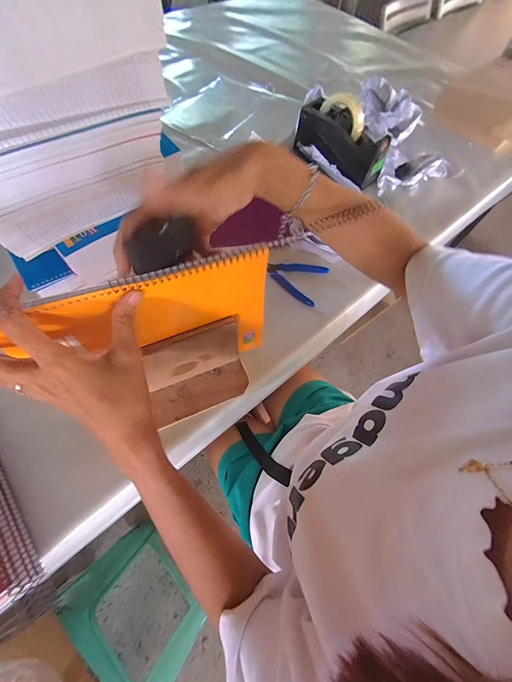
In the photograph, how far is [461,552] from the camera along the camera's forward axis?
147 mm

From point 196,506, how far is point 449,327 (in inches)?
12.18

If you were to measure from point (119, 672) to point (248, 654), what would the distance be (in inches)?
18.05

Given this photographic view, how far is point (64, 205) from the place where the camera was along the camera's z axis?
0.34 meters

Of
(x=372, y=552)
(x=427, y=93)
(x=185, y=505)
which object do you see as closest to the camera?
(x=372, y=552)

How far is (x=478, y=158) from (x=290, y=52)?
65.7 centimetres

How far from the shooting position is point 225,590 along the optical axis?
10.31 inches

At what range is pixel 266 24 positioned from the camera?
35.27 inches

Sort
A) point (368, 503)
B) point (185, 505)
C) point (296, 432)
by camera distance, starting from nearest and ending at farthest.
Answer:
point (368, 503), point (185, 505), point (296, 432)

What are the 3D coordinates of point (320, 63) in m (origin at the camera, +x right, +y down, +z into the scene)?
(0.190, -0.817, 0.836)

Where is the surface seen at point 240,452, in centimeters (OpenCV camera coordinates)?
(-3.0, 21.2, 54.0)

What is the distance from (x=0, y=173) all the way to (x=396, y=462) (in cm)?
44.6

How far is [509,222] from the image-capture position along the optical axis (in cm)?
129.8

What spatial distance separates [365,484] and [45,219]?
448mm

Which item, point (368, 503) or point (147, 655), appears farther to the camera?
point (147, 655)

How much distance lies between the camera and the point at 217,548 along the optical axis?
0.884 feet

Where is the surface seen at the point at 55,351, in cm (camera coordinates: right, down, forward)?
(-15.2, 0.8, 21.5)

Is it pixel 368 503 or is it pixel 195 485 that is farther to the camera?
pixel 195 485

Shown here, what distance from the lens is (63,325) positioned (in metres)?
0.26

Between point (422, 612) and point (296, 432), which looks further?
point (296, 432)

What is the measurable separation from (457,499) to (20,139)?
1.534 feet

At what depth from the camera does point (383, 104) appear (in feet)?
2.14

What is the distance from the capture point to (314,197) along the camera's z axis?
0.28 meters
